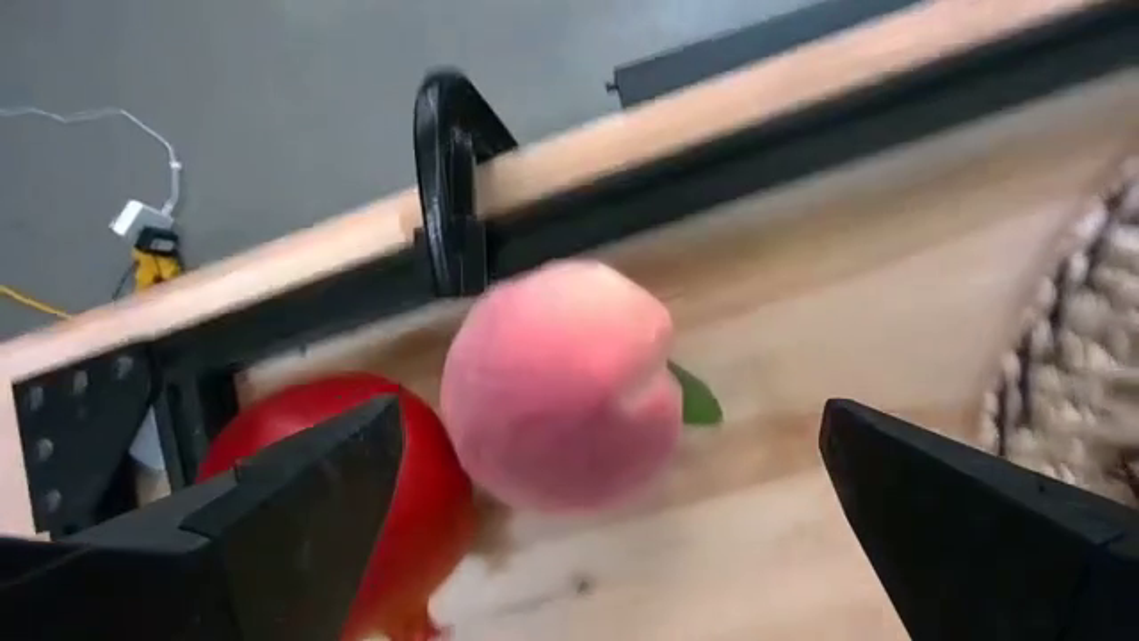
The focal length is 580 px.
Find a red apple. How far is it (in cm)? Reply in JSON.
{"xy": [431, 503], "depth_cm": 15.8}
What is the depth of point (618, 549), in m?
0.20
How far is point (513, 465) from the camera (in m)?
0.15
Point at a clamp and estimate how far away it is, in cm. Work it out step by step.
Pixel: (454, 187)
Edges: (465, 77), (465, 296)
Apparent span = 296 − 77 = 219 px
Real span ≈ 7.4 cm
Distance = focal length × real span ÷ apparent span = 580 × 7.4 ÷ 219 = 19.6 cm
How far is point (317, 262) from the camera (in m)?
0.22
